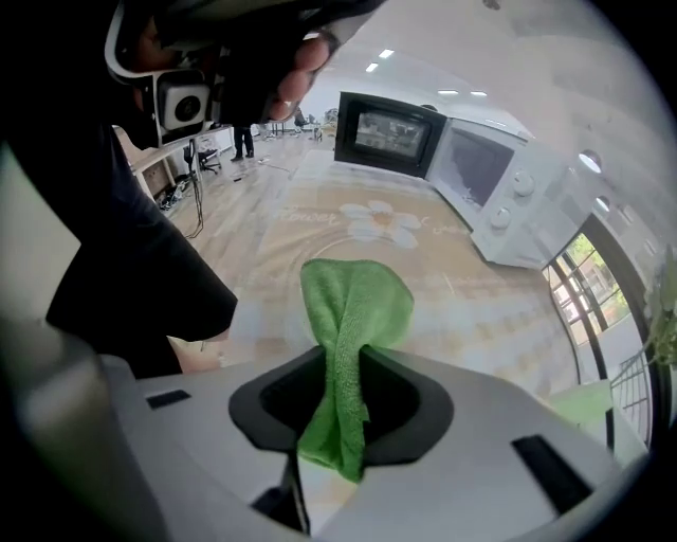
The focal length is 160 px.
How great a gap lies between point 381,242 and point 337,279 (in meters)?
0.172

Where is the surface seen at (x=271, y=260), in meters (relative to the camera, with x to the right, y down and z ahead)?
(-0.102, -0.011, 0.219)

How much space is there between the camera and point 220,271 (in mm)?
1026

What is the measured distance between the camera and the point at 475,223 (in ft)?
1.052

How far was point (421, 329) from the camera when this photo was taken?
178 mm

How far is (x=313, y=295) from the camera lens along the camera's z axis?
0.120 metres

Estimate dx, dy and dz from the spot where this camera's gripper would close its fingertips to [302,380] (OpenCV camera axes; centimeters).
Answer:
(-1.4, 0.7, -3.2)

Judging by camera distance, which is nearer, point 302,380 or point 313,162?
point 302,380

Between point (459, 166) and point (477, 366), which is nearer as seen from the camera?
point (477, 366)

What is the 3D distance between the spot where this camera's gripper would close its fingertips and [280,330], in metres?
0.082

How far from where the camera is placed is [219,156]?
100.98 inches

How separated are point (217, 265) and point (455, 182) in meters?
1.523

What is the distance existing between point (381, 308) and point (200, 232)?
73.62 inches

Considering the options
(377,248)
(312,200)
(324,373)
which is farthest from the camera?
(312,200)

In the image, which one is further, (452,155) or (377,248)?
(452,155)

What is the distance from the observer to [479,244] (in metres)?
0.277

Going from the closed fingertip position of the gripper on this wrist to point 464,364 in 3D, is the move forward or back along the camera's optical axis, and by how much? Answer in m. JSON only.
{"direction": "forward", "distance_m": 0.044}

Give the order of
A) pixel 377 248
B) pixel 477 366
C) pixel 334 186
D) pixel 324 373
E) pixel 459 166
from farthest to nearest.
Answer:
pixel 459 166 → pixel 334 186 → pixel 377 248 → pixel 477 366 → pixel 324 373

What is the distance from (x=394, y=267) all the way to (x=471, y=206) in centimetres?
39.0

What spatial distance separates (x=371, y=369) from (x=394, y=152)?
621mm

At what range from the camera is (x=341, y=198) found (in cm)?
35.7

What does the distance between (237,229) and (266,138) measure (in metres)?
4.657

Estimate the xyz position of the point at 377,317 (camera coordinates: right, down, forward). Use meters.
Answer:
(0.026, 0.035, 0.113)

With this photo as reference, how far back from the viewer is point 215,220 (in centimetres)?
138.1

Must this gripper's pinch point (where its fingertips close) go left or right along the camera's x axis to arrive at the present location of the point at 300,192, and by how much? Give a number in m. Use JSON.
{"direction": "left", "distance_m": 0.092}

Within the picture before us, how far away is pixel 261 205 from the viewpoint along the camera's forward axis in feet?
5.177

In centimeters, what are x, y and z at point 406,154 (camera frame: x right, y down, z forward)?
(22.5, -39.8, 46.5)
